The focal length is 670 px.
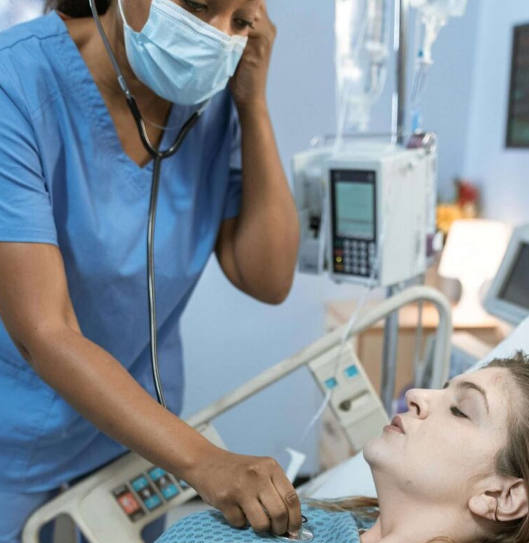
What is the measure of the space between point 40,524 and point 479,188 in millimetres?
2060

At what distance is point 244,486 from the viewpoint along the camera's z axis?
834mm

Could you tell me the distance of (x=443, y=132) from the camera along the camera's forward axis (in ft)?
8.74

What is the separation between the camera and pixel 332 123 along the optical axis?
95.1 inches

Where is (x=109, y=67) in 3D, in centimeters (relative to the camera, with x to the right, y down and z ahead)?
(-26, -34, 114)

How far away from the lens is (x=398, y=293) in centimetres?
139

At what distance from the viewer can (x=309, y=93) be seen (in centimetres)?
239

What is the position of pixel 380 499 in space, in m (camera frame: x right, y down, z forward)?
(0.18, 0.35, 1.01)

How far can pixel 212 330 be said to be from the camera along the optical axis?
8.20 ft

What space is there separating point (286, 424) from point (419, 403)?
1.68m

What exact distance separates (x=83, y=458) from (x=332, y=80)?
5.32 feet

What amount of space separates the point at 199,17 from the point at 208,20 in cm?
2

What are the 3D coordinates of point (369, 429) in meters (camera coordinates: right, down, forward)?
(0.22, 0.33, 1.38)

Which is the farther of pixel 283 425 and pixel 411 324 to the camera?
pixel 283 425

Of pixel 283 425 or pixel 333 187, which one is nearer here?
pixel 333 187

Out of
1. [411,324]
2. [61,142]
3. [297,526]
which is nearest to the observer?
[297,526]

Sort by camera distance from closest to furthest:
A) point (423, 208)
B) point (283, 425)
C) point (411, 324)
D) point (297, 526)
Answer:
point (297, 526) → point (423, 208) → point (411, 324) → point (283, 425)

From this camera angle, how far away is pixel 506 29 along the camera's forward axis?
8.05ft

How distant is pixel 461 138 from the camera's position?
2.68 metres

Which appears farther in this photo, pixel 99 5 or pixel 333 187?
pixel 333 187

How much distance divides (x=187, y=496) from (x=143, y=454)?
393 mm

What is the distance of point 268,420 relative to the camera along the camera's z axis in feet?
8.62

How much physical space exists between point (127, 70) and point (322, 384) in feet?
2.27
